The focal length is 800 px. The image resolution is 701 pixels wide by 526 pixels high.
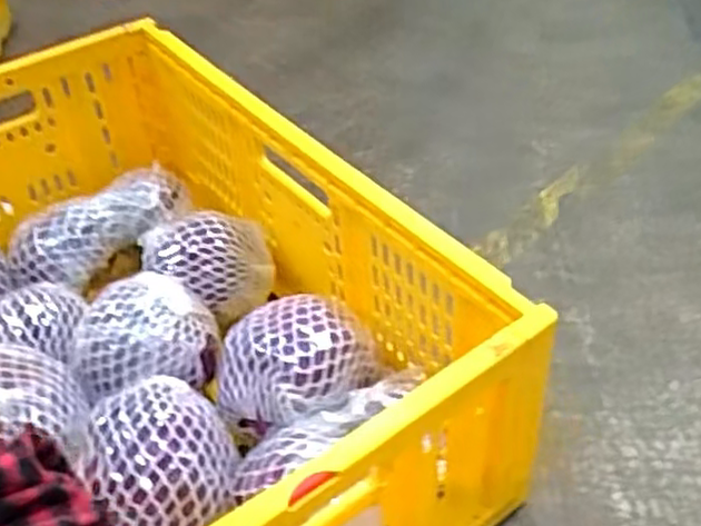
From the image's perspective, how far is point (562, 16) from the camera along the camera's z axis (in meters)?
1.266

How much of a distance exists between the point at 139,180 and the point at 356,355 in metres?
0.335

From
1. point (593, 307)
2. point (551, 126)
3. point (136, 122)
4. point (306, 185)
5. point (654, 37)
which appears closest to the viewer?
point (306, 185)

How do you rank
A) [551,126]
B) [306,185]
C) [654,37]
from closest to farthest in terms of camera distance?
[306,185], [551,126], [654,37]

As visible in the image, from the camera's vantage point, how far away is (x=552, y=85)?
3.702 ft

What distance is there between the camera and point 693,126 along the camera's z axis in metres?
1.027

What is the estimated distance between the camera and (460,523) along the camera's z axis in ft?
2.000

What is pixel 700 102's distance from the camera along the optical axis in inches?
41.71

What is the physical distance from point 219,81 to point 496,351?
16.48 inches

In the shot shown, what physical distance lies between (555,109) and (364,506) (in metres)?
0.723

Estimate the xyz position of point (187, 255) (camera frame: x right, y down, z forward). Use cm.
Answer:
(-15.5, -0.7, 76.5)

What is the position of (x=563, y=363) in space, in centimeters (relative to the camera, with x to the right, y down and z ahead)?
(20.8, 9.8, 77.4)

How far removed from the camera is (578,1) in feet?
4.291

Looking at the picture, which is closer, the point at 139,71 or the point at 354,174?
the point at 354,174

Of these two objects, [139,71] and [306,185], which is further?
[139,71]

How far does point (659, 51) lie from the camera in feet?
3.860

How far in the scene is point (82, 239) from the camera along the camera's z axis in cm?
80.9

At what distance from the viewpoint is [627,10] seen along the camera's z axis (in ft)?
4.183

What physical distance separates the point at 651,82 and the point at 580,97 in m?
0.103

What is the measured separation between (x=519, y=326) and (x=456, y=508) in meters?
0.173

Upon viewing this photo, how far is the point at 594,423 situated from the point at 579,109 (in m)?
0.502

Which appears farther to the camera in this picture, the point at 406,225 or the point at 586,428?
the point at 586,428

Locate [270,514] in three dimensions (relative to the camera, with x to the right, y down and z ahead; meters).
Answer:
(-0.042, 0.133, 0.423)
